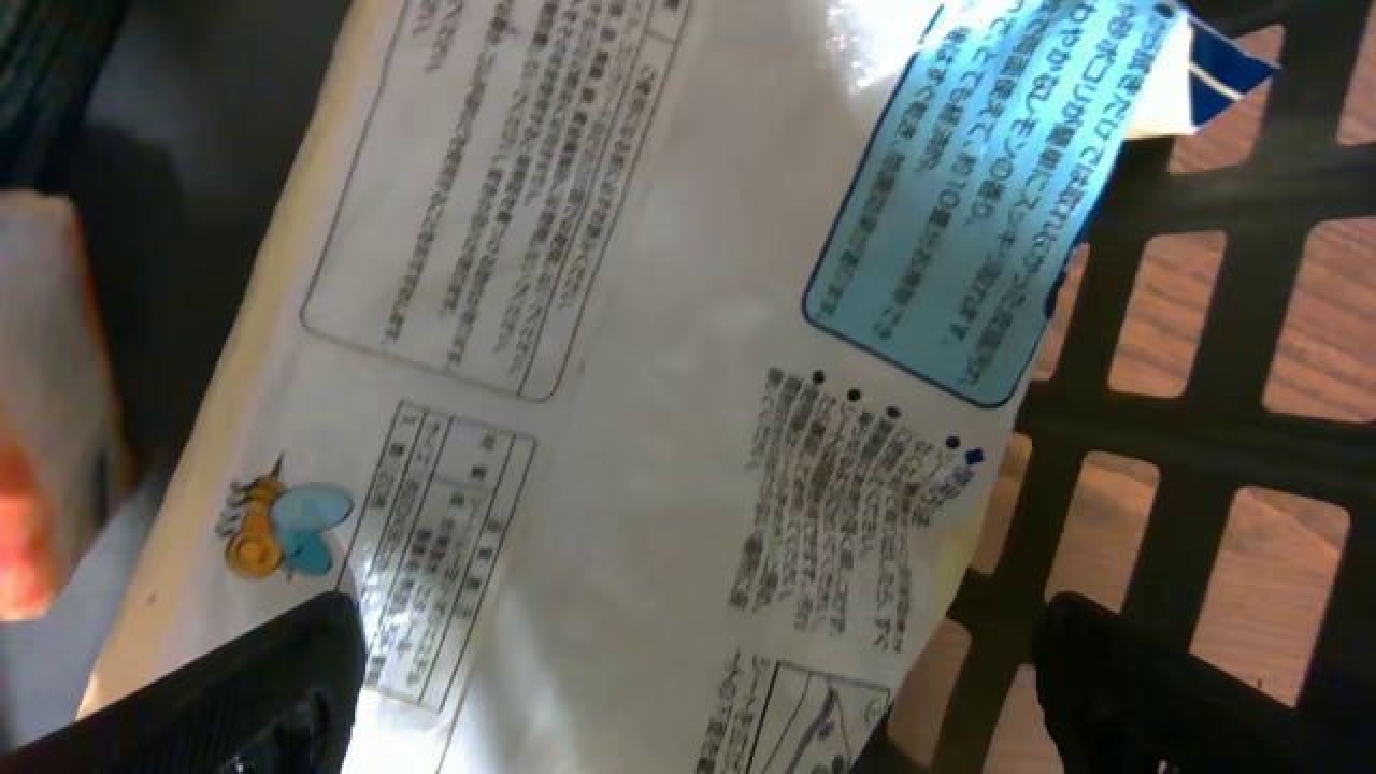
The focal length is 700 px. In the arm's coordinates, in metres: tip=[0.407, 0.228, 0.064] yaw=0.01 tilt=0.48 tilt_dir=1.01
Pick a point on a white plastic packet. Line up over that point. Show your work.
White plastic packet: pixel (605, 422)
Where the gripper would land: (654, 589)
Offset right in the image: about -0.008 m
Offset up in the image: about 0.027 m
Image right, in the arm's axes = (cos(yaw), sin(yaw)) = (cos(0.01), sin(0.01)) = (1.000, 0.010)
Image up, in the arm's axes = (-sin(yaw), cos(yaw)) = (-0.010, 1.000)
Move = offset right * image right + offset up * image up = -0.008 * (1.000, 0.010) + 0.027 * (-0.010, 1.000) = (-0.008, 0.027) m
Target = tip + move = (0.407, 0.228) + (-0.008, 0.027) = (0.399, 0.255) m
Length of the move = sqrt((-0.008)^2 + 0.027^2) = 0.028 m
Already lined up (within 0.02 m)? 0.028 >= 0.02, so no
